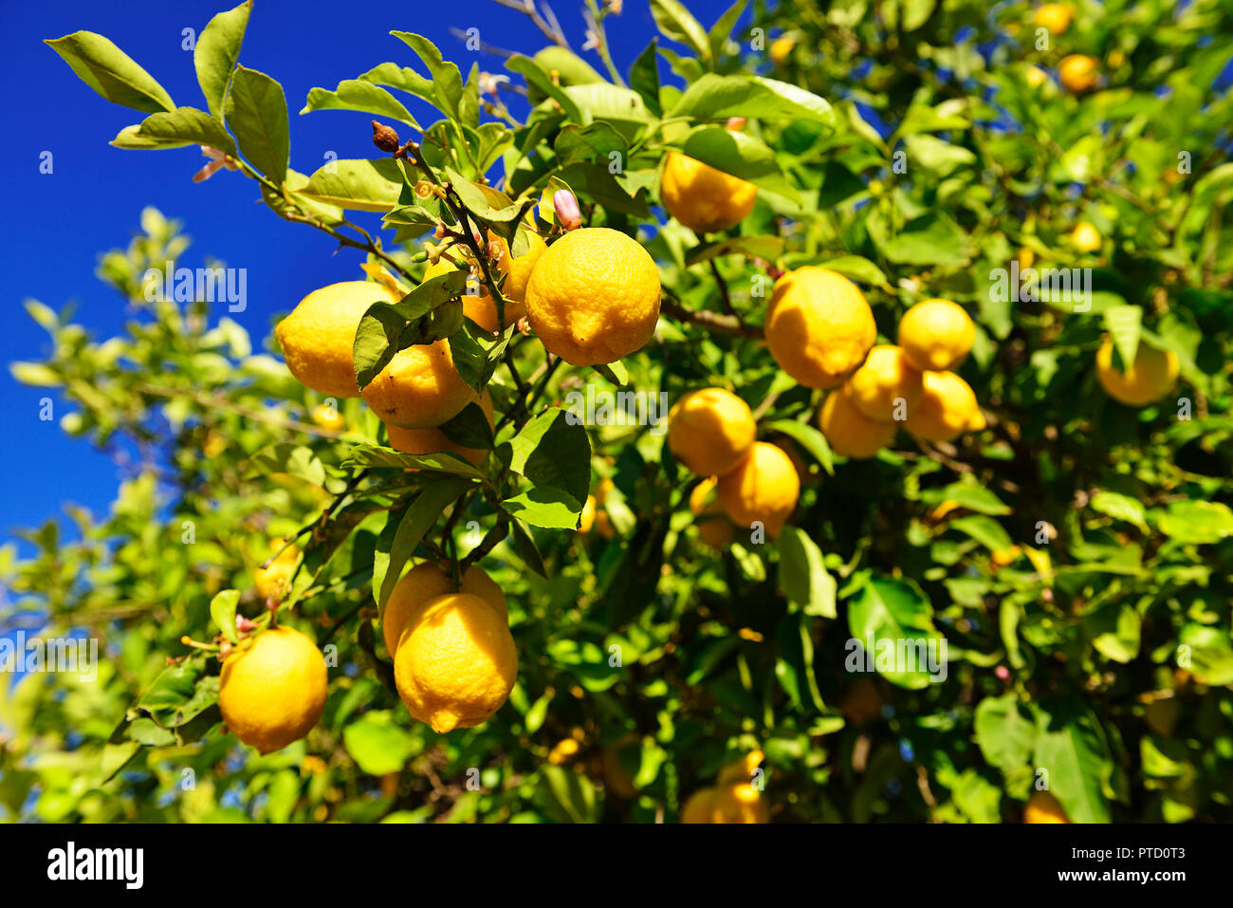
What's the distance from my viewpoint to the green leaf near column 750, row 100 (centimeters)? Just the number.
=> 55.3
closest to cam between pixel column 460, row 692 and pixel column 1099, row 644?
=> pixel column 460, row 692
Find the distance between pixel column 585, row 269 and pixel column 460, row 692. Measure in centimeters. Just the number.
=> 22.5
